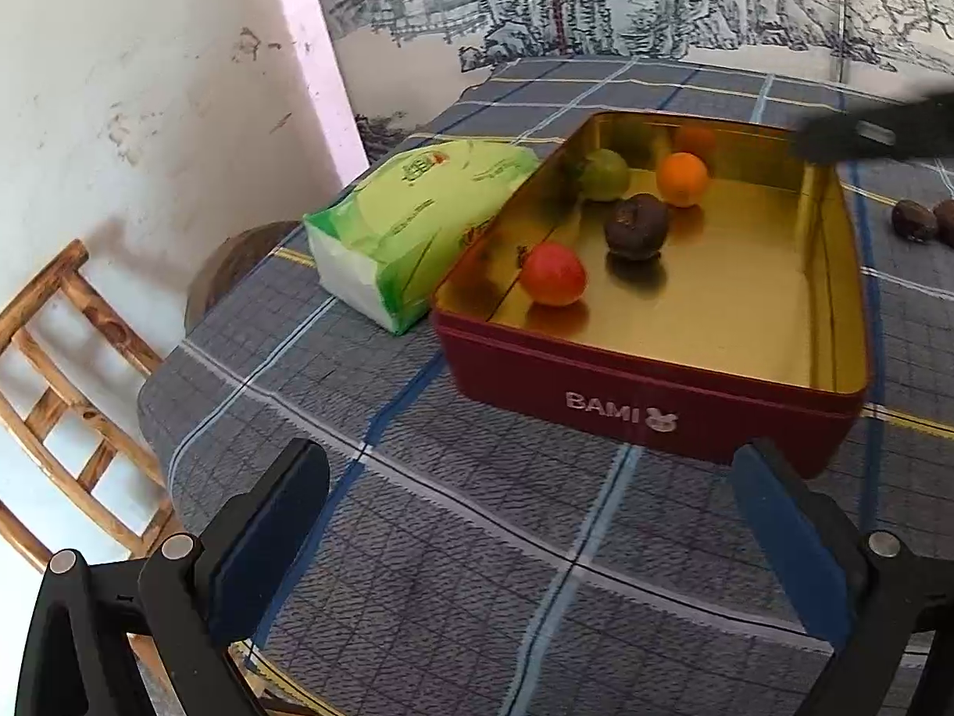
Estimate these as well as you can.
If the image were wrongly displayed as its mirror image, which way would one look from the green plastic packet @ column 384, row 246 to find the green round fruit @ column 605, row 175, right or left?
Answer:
left
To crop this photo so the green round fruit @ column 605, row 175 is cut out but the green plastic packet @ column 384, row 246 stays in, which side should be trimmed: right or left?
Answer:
right
